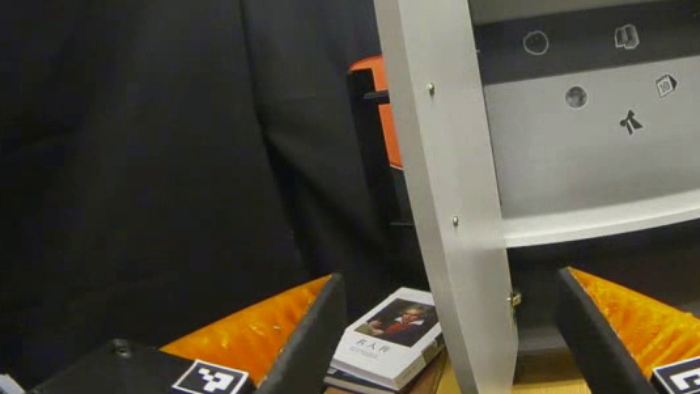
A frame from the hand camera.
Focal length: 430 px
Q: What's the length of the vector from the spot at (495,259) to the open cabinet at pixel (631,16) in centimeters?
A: 48.2
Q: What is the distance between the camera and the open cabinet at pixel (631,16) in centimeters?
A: 47.3
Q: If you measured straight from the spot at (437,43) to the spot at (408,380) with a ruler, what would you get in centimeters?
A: 52.5
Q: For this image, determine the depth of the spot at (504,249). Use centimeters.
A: 43.8
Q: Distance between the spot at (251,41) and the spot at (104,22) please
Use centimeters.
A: 37.9
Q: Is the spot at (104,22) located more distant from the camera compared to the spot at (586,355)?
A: Yes
